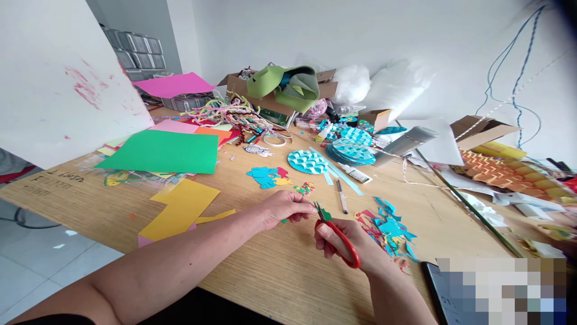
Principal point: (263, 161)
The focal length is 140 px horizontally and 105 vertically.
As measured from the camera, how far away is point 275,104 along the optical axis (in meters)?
0.567

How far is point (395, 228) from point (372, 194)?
11.6cm

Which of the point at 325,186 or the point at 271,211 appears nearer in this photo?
the point at 271,211

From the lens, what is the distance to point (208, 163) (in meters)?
0.375

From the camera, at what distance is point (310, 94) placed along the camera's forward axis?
0.431 m

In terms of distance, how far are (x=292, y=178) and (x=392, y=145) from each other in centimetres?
39.4

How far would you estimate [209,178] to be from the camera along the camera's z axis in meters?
0.355

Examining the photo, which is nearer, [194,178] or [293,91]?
[194,178]

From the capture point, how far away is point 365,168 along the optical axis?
1.764 feet

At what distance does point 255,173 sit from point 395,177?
52.9cm

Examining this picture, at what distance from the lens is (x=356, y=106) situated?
811mm

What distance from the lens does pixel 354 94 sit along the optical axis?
2.438 feet

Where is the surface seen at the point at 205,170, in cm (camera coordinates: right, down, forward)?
(-14.9, 3.1, 36.2)

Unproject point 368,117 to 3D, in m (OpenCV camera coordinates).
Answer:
(0.510, -0.283, 0.685)

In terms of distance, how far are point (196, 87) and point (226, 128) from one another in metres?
0.313

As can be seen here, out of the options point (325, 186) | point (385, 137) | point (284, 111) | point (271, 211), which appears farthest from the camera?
point (385, 137)

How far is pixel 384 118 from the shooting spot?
70.7 centimetres

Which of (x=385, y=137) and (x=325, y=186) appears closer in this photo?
(x=325, y=186)

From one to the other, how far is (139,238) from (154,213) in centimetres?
5.0

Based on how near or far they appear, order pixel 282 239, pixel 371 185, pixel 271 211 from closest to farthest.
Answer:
pixel 271 211 → pixel 282 239 → pixel 371 185

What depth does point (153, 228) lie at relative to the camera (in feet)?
0.825

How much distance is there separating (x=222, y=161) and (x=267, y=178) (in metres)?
0.145

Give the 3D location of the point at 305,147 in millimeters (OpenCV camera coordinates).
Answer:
(164, -73, 551)
